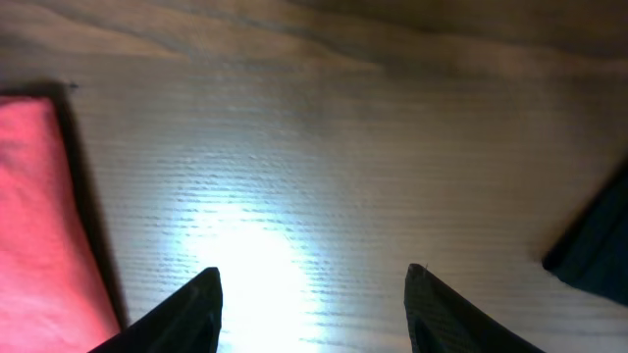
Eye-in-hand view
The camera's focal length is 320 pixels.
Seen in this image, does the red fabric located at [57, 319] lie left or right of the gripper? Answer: left
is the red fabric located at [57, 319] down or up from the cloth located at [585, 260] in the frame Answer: down
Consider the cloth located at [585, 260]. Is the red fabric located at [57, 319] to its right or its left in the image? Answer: left
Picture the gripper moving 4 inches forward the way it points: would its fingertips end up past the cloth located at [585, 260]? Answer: yes
